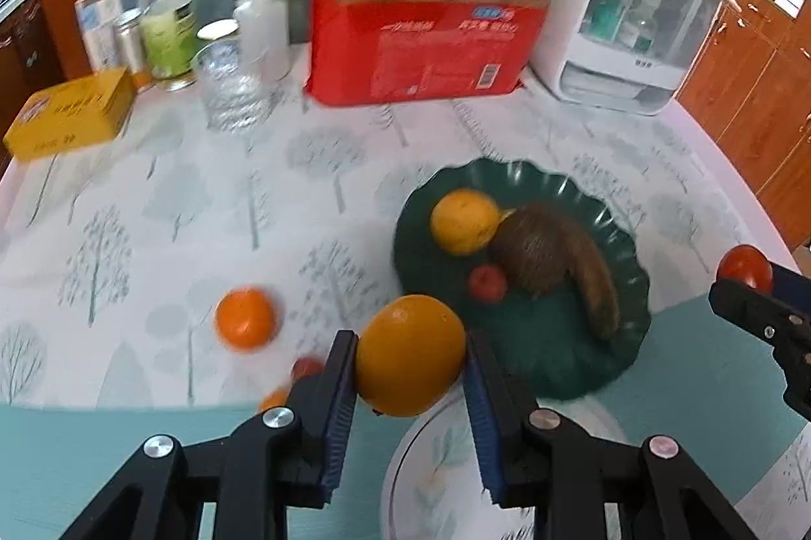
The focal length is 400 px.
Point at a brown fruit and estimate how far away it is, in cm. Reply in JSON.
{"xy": [537, 251], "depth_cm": 29.7}
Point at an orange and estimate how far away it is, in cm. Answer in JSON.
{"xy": [410, 355], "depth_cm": 10.2}
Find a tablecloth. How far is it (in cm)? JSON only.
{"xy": [178, 192], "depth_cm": 35.3}
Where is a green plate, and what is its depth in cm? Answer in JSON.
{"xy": [544, 179], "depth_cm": 39.2}
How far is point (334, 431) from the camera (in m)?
0.077
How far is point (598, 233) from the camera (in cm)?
36.6
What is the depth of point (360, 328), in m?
0.301
